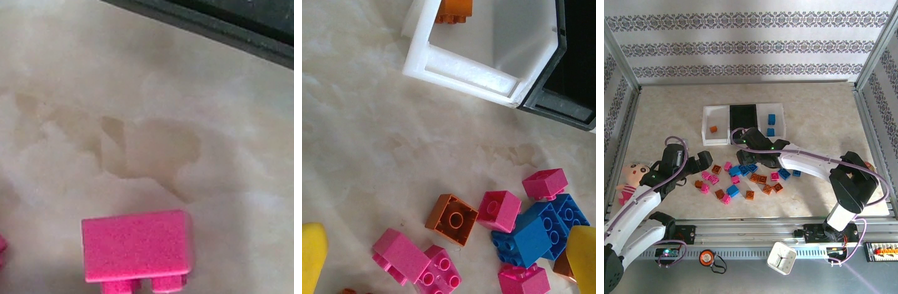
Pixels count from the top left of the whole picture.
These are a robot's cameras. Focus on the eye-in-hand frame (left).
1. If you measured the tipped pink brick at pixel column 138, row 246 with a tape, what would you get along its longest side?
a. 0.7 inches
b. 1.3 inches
b.
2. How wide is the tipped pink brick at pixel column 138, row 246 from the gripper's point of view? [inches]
0.8 inches
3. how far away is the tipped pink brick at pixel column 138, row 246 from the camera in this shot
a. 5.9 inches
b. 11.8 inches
a.
